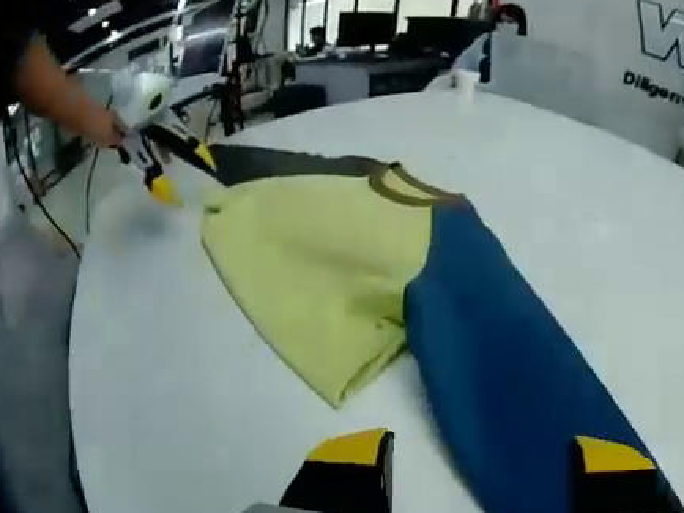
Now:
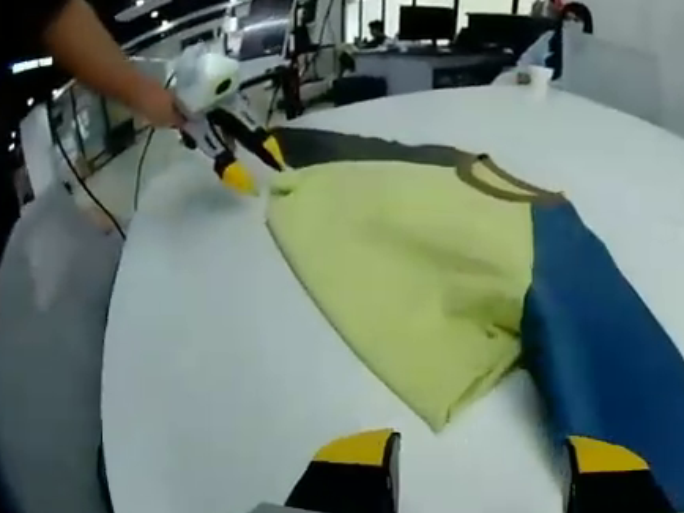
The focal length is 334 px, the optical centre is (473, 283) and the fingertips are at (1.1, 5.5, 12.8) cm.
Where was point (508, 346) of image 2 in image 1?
[394, 335]
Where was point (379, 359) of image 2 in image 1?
[291, 353]
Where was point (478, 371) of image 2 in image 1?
[367, 358]
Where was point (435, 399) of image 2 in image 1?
[334, 384]
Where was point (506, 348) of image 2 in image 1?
[392, 336]
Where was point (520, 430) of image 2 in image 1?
[408, 407]
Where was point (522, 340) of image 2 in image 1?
[406, 329]
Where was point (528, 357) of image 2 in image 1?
[412, 344]
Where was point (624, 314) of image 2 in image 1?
[514, 305]
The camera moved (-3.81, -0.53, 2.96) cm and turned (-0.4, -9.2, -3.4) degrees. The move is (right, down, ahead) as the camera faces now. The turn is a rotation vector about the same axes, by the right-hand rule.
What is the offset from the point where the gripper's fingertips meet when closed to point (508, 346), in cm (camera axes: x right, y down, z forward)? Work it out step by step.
Match in image 1: (394, 335)
Lens distortion: small
Without the rotation = (394, 335) rotated by (0.4, 9.2, 3.4) degrees = (446, 328)
Parallax in x = 446 - 508 = -62 px
Pixels from centre = 446 - 473 = -27 px
Depth = (focal length * move right - pixels from centre * move ahead) / parallax = (334 * (-3.81) - (-27) * 2.96) / (-62) = (-1272.54 - (-79.92)) / (-62) = -1192.62 / (-62) = 19.2 cm
Right of the camera = (x - centre x) * depth / focal length = (508 - 473) * 19.2 / 334 = 2.0 cm
Down from the camera = (y - centre y) * depth / focal length = (346 - 283) * 19.2 / 334 = 3.6 cm
Offset = (right, down, depth) - fingertips = (2.0, 3.6, 19.2) - (1.1, 5.5, 12.8) = (0.9, -1.9, 6.4) cm
Between the fingers? no
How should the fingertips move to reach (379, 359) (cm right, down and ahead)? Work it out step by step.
Match in image 1: (291, 353)
Lens distortion: too large to triangulate
Estimated depth ≈ 18.5 cm
Right of the camera ≈ -5.5 cm
Down from the camera ≈ 4.4 cm
Offset = (right, down, depth) - fingertips = (-5.5, 4.4, 18.5) - (1.1, 5.5, 12.8) = (-6.6, -1.1, 5.7) cm
Between the fingers? no
